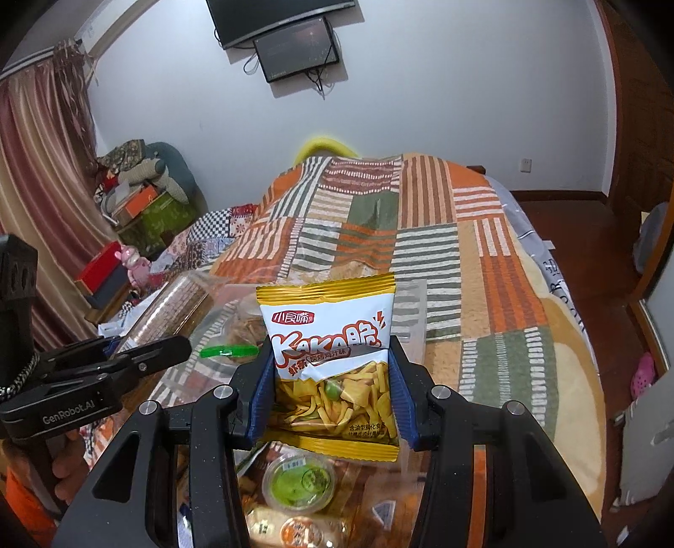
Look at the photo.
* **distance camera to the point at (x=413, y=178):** 55.9 centimetres.
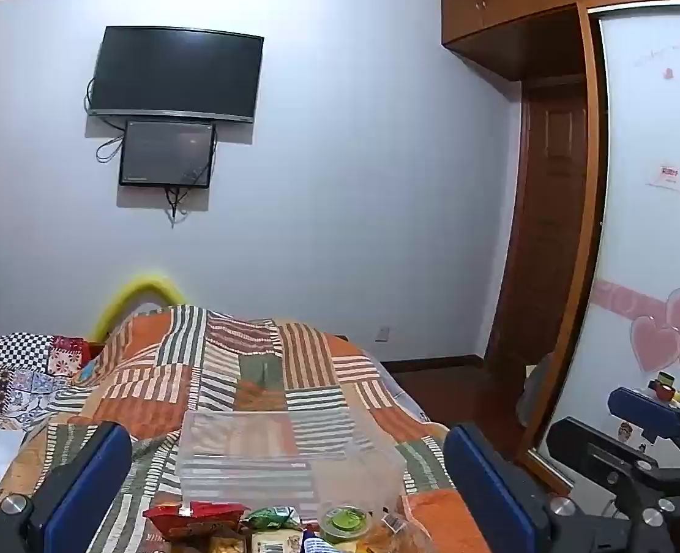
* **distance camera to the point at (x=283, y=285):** 182.2 centimetres.
